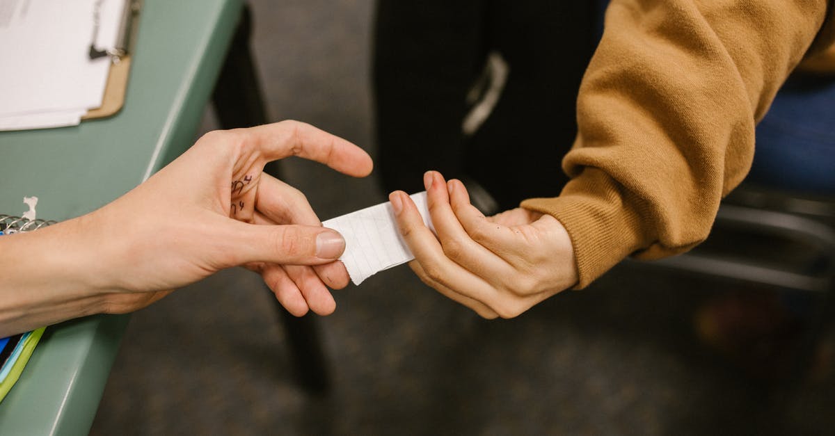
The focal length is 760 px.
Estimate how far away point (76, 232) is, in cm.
39.9
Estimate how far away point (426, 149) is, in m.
0.670
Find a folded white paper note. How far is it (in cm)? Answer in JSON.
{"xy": [375, 238], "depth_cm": 48.4}
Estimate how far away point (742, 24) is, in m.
0.470
